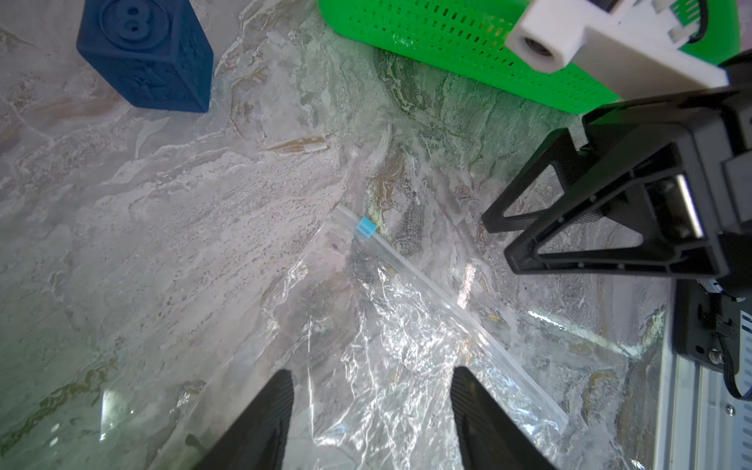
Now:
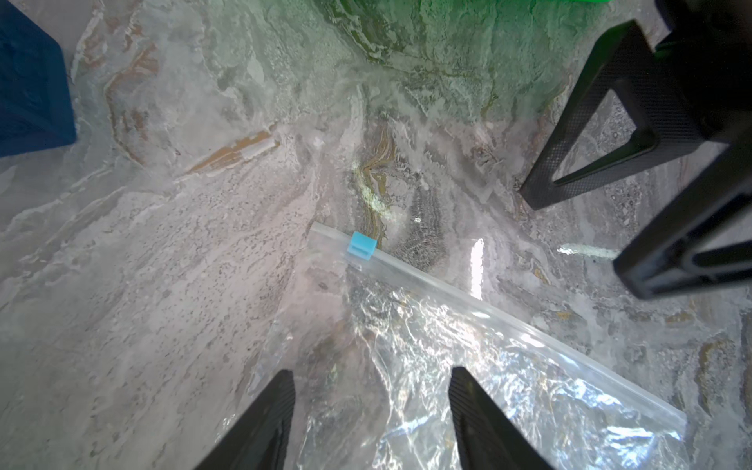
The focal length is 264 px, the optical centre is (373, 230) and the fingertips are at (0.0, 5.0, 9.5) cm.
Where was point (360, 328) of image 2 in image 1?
[352, 281]
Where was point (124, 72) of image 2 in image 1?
[245, 78]
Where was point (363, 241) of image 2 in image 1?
[368, 224]
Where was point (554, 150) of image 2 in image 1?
[508, 194]
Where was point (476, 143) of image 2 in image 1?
[459, 183]
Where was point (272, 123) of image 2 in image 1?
[328, 133]
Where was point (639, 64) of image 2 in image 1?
[567, 155]
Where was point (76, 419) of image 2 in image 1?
[164, 279]
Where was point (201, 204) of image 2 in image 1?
[271, 171]
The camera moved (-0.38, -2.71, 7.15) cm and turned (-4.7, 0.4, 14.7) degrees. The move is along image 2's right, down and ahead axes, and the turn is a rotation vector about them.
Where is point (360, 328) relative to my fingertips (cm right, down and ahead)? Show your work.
Same point in image 1: (352, 281)
Lens distortion: small
Without the rotation = (352, 281) rotated by (4.7, -0.4, -14.7) degrees = (361, 263)
Parallax in y = 263 - 328 = -65 px
Pixels from centre = 263 - 230 = 33 px
Depth = (focal length * move down - pixels from centre * move ahead) / parallax = (264 * (-2.71) - 33 * 7.15) / (-65) = (-715.44 - 235.95) / (-65) = -951.39 / (-65) = 14.6 cm
Right of the camera ~ -0.7 cm
Down from the camera ~ 5.1 cm
From the fingertips = (right, down, depth) - fingertips = (-0.7, 5.1, 14.6) - (0.0, 5.0, 9.5) = (-0.7, 0.1, 5.1) cm
Between the fingers? no
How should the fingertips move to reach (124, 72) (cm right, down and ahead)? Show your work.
Same point in image 1: (245, 78)
Lens distortion: small
Without the rotation = (245, 78) rotated by (4.7, -0.4, -14.7) degrees = (198, 88)
Parallax in x = 198 - 124 = 74 px
Pixels from centre = 198 - 373 = -175 px
Depth = (focal length * move right - pixels from centre * move ahead) / parallax = (264 * (-0.38) - (-175) * 7.15) / 74 = (-100.32 - (-1251.25)) / 74 = 1150.93 / 74 = 15.6 cm
Right of the camera ~ -14.8 cm
Down from the camera ~ -8.9 cm
From the fingertips = (right, down, depth) - fingertips = (-14.8, -8.9, 15.6) - (0.0, 5.0, 9.5) = (-14.8, -13.9, 6.1) cm
Between the fingers? no
